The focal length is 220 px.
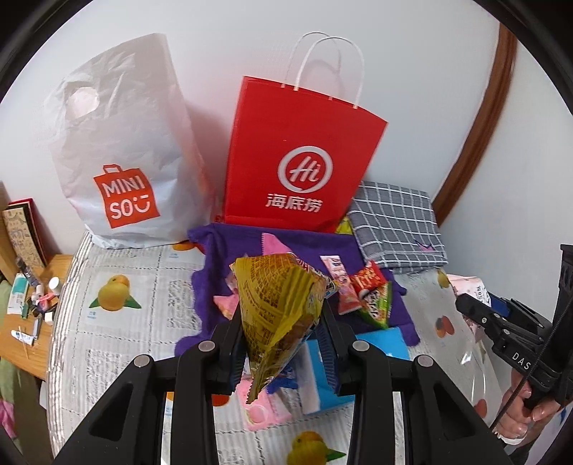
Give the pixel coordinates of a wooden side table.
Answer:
(52, 338)

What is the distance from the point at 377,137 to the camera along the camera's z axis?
298 millimetres

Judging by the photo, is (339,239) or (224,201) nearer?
(224,201)

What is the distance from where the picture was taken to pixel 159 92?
0.164 m

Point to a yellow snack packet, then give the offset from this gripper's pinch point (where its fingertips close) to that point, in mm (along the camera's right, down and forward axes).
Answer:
(283, 308), offset (0, -13, -53)

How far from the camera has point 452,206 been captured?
1.940ft

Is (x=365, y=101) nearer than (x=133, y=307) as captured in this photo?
No

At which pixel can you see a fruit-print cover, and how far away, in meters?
(118, 297), 0.252 meters

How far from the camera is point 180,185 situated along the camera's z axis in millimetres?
267

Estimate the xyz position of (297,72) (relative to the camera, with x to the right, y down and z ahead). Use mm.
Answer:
(24, -301, 288)

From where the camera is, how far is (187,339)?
0.227m

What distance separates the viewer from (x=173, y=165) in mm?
237

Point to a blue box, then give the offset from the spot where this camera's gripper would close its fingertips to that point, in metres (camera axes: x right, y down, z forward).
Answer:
(387, 343), offset (0.141, 0.094, 0.124)

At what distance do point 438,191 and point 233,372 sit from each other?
0.811m

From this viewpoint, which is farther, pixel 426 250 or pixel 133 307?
pixel 426 250

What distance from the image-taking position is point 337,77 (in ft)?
0.991

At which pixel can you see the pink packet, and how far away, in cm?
(469, 286), 15.8 cm

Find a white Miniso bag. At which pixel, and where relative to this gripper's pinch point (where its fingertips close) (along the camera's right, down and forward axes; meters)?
(122, 150), offset (-0.188, -0.149, 0.057)

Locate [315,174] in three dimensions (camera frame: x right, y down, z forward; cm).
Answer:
(5.1, -11.7, 32.9)

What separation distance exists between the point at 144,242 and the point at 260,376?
0.336 metres

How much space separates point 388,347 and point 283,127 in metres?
0.326

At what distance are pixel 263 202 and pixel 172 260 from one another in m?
0.179

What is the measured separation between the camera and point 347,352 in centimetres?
7.0
